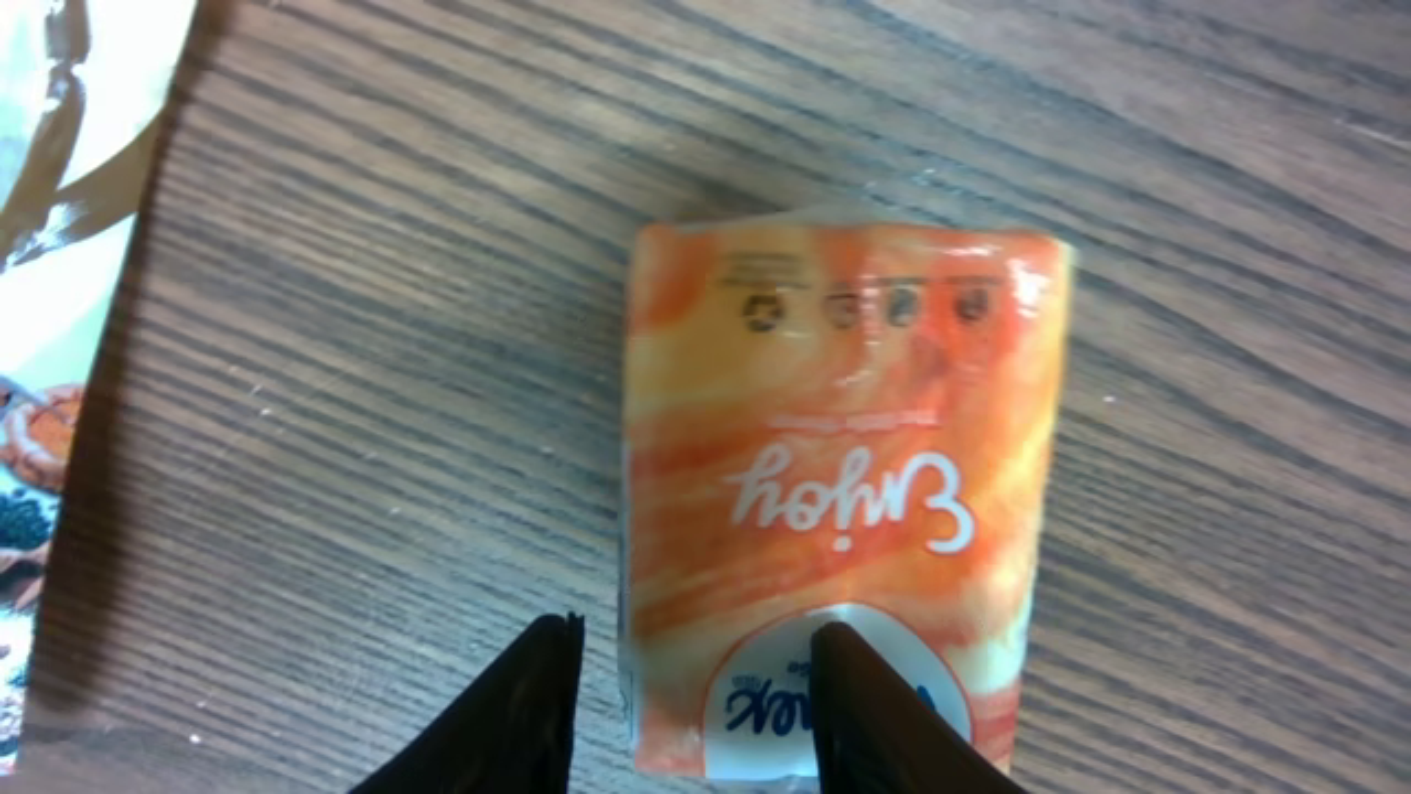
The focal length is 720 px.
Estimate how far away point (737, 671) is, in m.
0.090
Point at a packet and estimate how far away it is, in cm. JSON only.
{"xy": [91, 51], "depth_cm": 9.8}
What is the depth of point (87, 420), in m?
0.120
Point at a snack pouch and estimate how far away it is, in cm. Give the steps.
Position in the image: (845, 349)
Opposite edges: (627, 498), (1041, 506)
Span in pixels = sqrt((1041 - 627)**2 + (506 - 498)**2) = 414 px
Real span ~ 5.2 cm
Distance from the camera = focal length * real span / span in pixels = 720 * 5.2 / 414 = 9.0 cm
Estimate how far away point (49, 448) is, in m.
0.108
